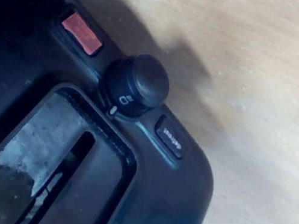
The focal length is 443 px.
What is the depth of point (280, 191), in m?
0.34
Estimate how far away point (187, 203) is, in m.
0.27
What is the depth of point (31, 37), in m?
0.22
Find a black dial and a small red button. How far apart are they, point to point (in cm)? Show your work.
Black dial: at (136, 84), depth ≈ 23.9 cm
Small red button: at (82, 32), depth ≈ 24.4 cm
Gap across the image ≈ 4.2 cm
Depth gap = 24.4 − 23.9 = 0.5 cm
Distance = √(gap across the image² + depth gap²) = √(4.2² + 0.5²) = 4.2 cm
